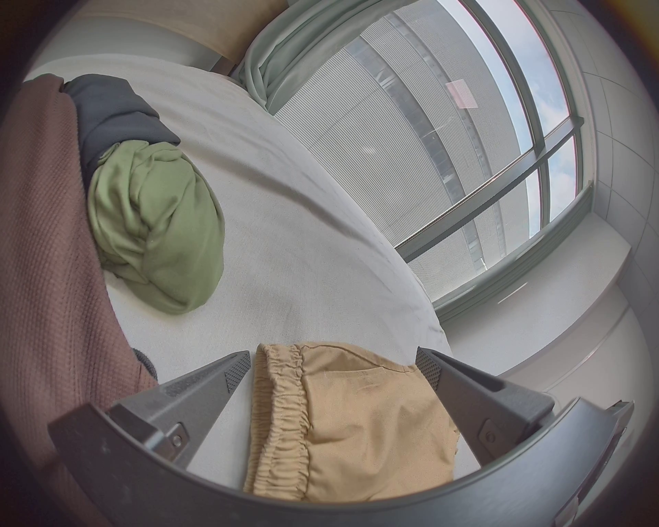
> Answer this for the image: the point at (387, 128) closer to the camera than the point at (239, 296)? Return JSON.
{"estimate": false}
> How far off is the point at (271, 147) from whoever took this picture? (Unit: centimeters) Return JSON.
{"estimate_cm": 38.7}
> Work out how far the point at (237, 249) is from the camera's viewpoint. (Unit: centimeters) Return JSON.
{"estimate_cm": 15.9}
